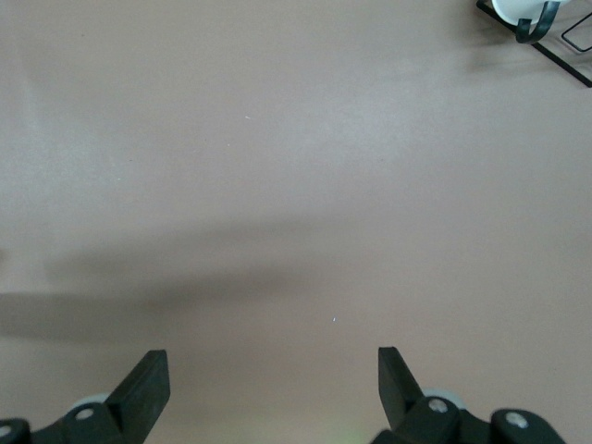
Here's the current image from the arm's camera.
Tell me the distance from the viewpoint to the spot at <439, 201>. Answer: Approx. 0.592m
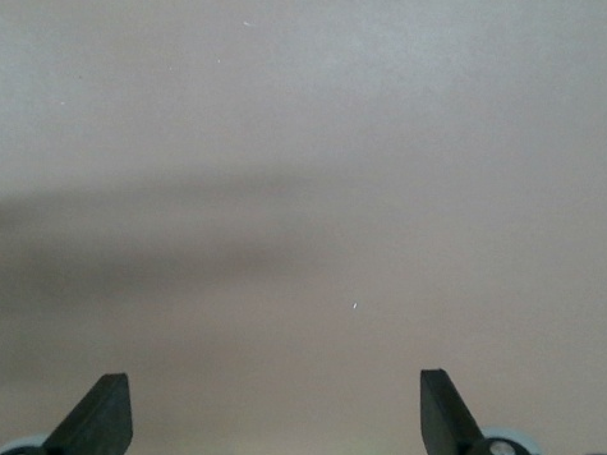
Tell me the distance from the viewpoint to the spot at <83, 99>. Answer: Approx. 0.595m
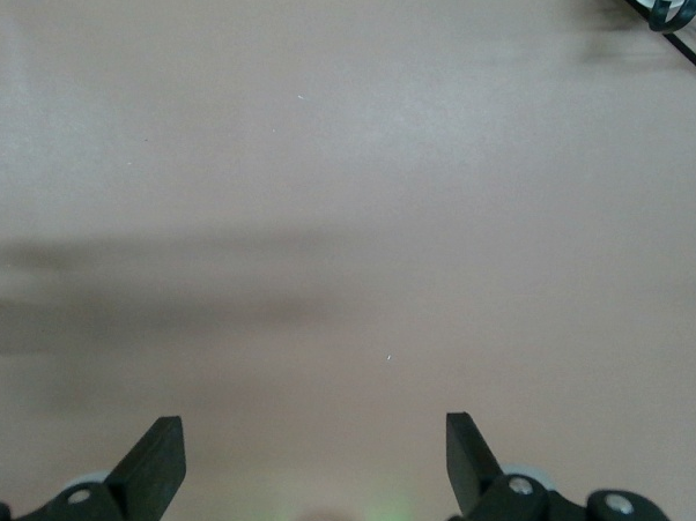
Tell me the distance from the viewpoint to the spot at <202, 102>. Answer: Approx. 0.575m
